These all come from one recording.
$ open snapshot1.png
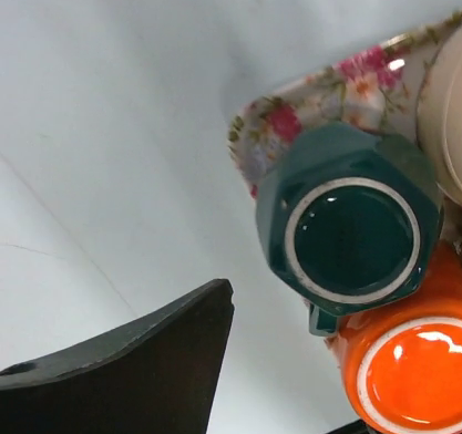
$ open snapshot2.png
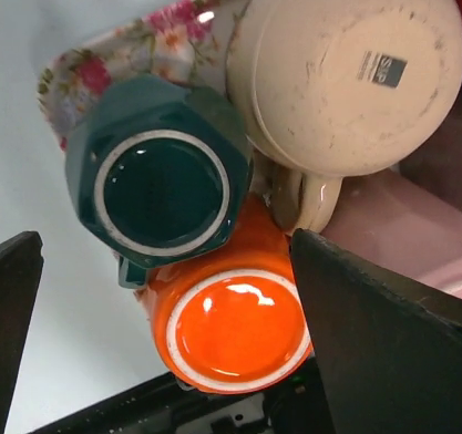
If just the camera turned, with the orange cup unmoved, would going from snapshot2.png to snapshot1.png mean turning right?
No

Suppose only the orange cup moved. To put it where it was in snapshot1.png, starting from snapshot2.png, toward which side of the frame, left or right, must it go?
Right

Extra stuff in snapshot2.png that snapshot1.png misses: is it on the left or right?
Right

